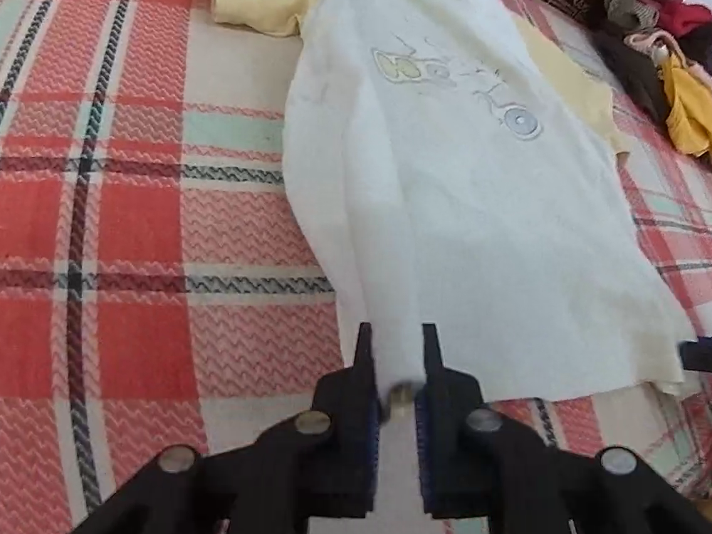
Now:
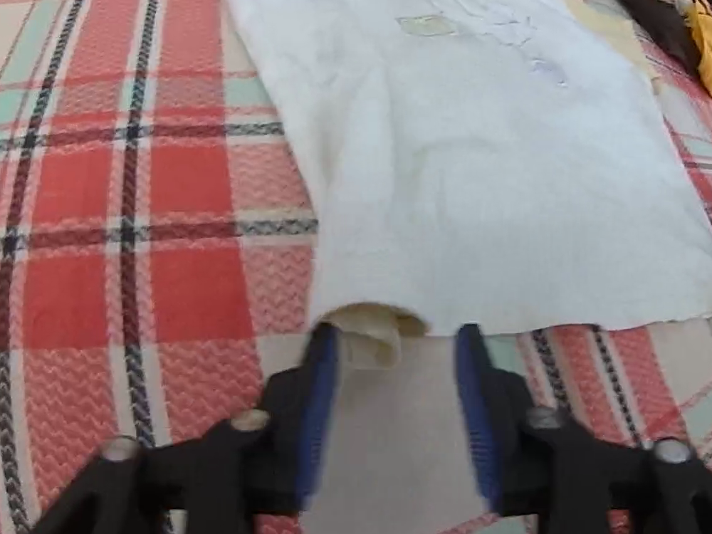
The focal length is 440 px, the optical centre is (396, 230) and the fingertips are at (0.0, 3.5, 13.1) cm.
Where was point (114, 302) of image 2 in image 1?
[60, 354]
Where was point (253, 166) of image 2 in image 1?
[205, 215]
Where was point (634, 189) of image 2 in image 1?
[591, 250]
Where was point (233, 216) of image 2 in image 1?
[182, 269]
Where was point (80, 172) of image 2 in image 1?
[28, 205]
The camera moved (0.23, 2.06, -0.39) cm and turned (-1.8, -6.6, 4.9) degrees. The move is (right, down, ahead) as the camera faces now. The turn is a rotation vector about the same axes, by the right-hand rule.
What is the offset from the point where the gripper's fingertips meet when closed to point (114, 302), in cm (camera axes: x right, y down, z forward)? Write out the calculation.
Same point in image 1: (60, 354)
Lens distortion: too large to triangulate
Depth by eye ≈ 12.3 cm
Right of the camera ≈ -9.3 cm
Down from the camera ≈ 2.4 cm
Offset = (right, down, depth) - fingertips = (-9.3, 2.4, 12.3) - (0.0, 3.5, 13.1) = (-9.3, -1.1, -0.8) cm
Between the fingers? no
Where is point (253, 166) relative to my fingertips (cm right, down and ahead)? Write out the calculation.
Same point in image 1: (205, 215)
Lens distortion: small
With the camera's turn undone = (205, 215) rotated by (1.8, 6.6, -4.9) degrees = (261, 216)
Shift in y = 216 - 166 = 50 px
Pixels from centre = 216 - 230 = -14 px
Depth = (focal length · move down - pixels from centre · move ahead) / shift = (440 · 2.06 - (-14) · (-0.39)) / 50 = (906.4 - 5.46) / 50 = 900.94 / 50 = 18.0 cm
Right of the camera ≈ -6.1 cm
Down from the camera ≈ -2.7 cm
Offset = (right, down, depth) - fingertips = (-6.1, -2.7, 18.0) - (0.0, 3.5, 13.1) = (-6.1, -6.2, 4.9) cm
Between the fingers? no
